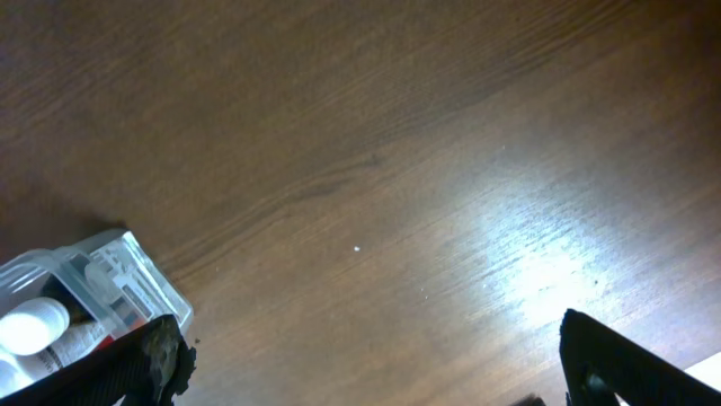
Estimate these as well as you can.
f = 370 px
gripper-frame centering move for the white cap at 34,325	19.7 cm to the left, 8.8 cm down
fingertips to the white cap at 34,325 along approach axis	9.6 cm
